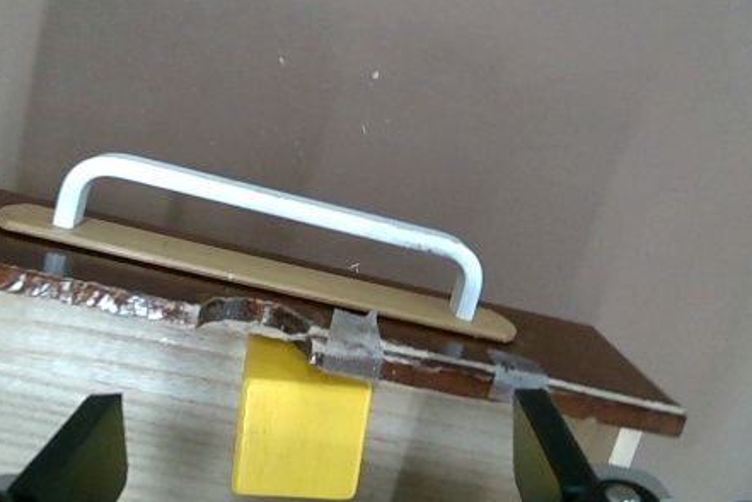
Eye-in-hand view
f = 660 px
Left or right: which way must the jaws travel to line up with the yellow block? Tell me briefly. The yellow block is positioned to the gripper's left.
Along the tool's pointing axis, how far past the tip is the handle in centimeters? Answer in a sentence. Along the tool axis, the handle sits beyond the tool tip by 8.6 centimetres.
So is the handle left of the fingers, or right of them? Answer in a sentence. In this image, the handle sits on the gripper's left.
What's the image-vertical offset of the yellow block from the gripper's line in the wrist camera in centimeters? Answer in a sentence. From the hand camera's perspective, the yellow block is offset from the gripper centerline by 4.4 centimetres down.
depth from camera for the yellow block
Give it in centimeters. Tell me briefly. The yellow block sits 24.6 centimetres from the camera.
